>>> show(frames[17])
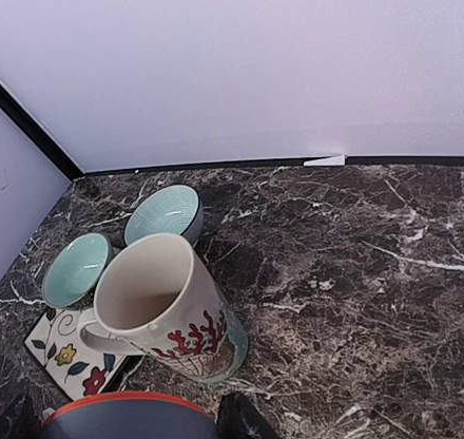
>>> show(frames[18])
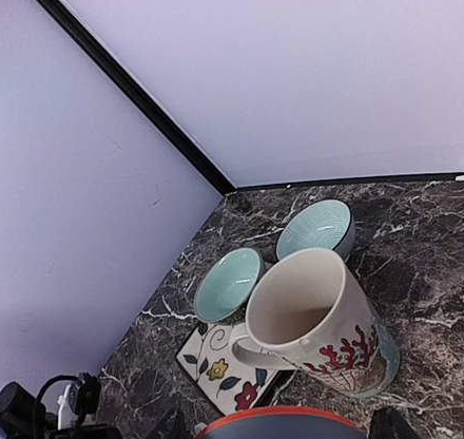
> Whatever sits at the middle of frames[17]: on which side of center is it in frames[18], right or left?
Right
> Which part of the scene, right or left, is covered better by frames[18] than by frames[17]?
Left
